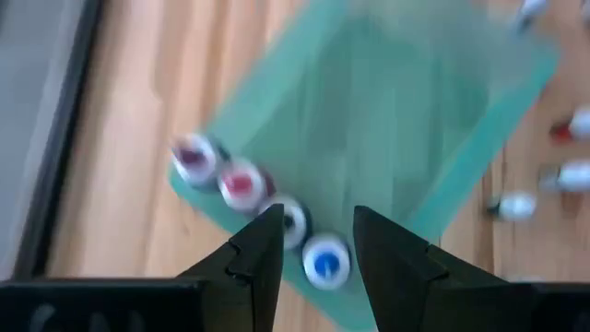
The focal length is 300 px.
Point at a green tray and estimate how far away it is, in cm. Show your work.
Location: (375, 110)
Edges: (284, 35), (482, 173)
Size in the image = √((482 - 284)² + (173 - 35)²) = 241 px
Real size ≈ 23.7 cm
Depth = focal length × real size / size in the image = 300 × 23.7 / 241 = 29.5 cm
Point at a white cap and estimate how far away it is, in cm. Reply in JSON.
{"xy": [296, 231], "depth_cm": 18.3}
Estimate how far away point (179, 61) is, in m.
0.32
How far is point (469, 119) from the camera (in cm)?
28.1
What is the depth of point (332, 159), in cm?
28.5
